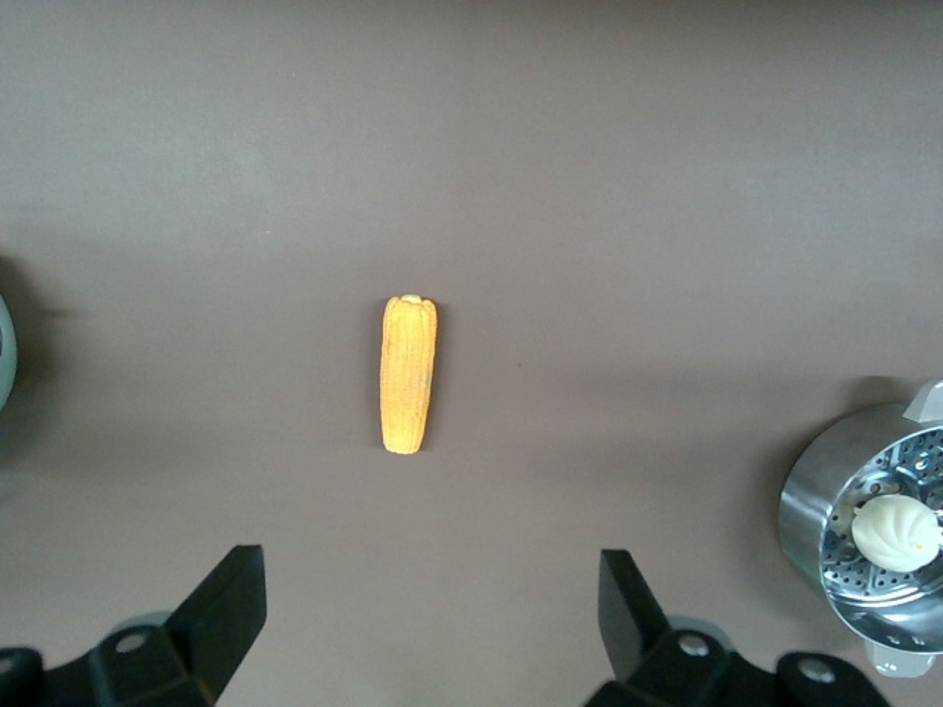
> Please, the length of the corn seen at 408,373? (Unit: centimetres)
approx. 15.6 cm
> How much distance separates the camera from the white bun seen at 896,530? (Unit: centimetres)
approx. 58.2 cm
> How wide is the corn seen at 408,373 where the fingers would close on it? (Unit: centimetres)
approx. 5.2 cm
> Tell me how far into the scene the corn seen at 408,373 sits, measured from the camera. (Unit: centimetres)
approx. 53.5 cm
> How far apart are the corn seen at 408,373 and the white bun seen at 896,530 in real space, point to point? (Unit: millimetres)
approx. 525 mm
